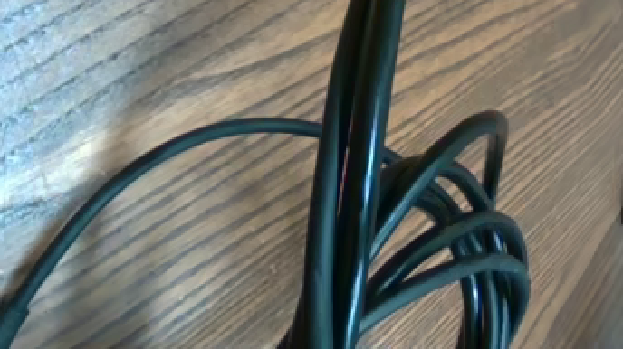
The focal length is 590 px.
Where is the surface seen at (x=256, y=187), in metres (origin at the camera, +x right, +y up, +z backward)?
(-0.017, -0.004, -0.186)

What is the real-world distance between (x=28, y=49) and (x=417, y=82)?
13.7cm

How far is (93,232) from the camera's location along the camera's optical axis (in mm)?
157

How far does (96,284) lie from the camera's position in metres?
0.157

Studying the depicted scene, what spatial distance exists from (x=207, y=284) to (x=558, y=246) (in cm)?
18.6

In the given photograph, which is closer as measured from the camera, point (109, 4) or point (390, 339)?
point (109, 4)

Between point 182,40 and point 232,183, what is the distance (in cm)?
4.4

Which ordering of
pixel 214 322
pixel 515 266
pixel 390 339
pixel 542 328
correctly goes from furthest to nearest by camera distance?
pixel 542 328 > pixel 390 339 > pixel 214 322 > pixel 515 266

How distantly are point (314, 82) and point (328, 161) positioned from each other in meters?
0.117

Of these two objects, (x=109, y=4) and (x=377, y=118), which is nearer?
(x=377, y=118)

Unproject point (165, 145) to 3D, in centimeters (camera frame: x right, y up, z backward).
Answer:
(-4.1, 0.8, -16.8)

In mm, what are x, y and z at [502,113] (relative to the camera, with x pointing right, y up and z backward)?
(84, 27, -258)

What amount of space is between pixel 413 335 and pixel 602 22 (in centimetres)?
20.0

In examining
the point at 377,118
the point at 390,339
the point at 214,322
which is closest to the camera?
the point at 377,118

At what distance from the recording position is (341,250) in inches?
3.32

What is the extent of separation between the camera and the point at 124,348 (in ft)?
0.529

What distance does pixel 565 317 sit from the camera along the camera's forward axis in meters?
0.287

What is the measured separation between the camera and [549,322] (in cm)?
27.9

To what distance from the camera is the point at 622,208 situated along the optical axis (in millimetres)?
320

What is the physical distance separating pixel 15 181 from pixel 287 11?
0.320ft

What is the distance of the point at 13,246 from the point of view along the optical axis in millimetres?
146

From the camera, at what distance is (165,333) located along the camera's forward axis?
0.168 metres

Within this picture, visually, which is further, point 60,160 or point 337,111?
point 60,160
